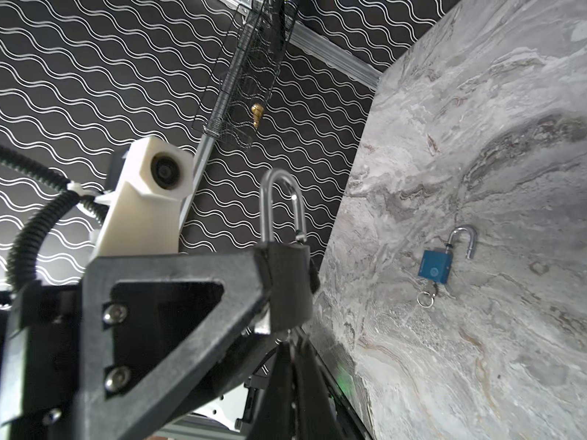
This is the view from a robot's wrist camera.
What's the range from the camera to the spot at pixel <274, 316>?
A) 3.9 centimeters B) 8.1 centimeters
Answer:
B) 8.1 centimeters
Straight-line distance, the spot at pixel <281, 329> to the spot at pixel <23, 348>?
A) 9.1 centimeters B) 1.1 centimeters C) 4.4 centimeters D) 2.2 centimeters
Answer:
A) 9.1 centimeters
Please report the distance between the lens and the spot at pixel <23, 348>.
A) 27.0 centimeters B) 4.9 centimeters C) 8.7 centimeters D) 15.3 centimeters
Answer:
C) 8.7 centimeters
Depth reading at the spot at pixel <162, 281>?
A) 16.0 centimeters B) 5.3 centimeters C) 9.2 centimeters
Answer:
C) 9.2 centimeters
Tell me which of the spot at pixel <239, 50> and the spot at pixel <281, 329> is more distant from the lens.
A) the spot at pixel <239, 50> B) the spot at pixel <281, 329>
Answer:
A) the spot at pixel <239, 50>
Depth comparison between the spot at pixel <400, 134> and the spot at pixel <72, 407>: which is farther?
A) the spot at pixel <72, 407> B) the spot at pixel <400, 134>
Answer:
B) the spot at pixel <400, 134>
